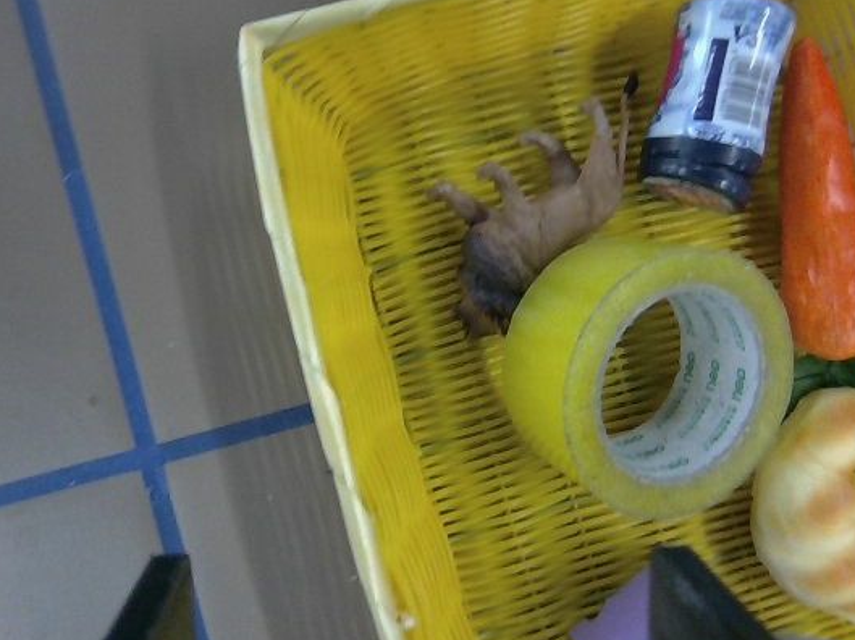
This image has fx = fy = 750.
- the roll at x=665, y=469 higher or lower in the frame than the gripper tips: higher
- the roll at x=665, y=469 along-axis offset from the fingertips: 15.2 centimeters
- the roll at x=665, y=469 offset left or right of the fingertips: 11.4 centimeters to the right
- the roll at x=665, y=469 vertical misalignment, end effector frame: 3.0 centimeters down
